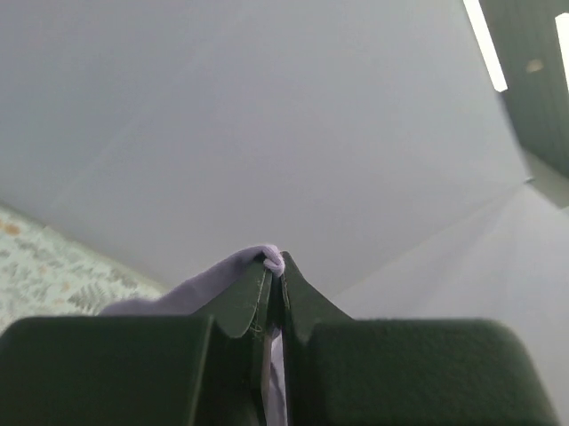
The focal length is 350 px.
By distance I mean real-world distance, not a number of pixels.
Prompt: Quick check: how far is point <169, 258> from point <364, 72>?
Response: I'd say 66.5cm.

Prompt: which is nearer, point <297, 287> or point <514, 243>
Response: Point <297, 287> is the nearer one.

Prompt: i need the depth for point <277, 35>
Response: About 64.6cm.

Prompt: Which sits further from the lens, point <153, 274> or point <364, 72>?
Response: It would be point <153, 274>.

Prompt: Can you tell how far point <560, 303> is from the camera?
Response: About 79.4cm from the camera.

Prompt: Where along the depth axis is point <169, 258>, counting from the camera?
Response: 94.1cm.

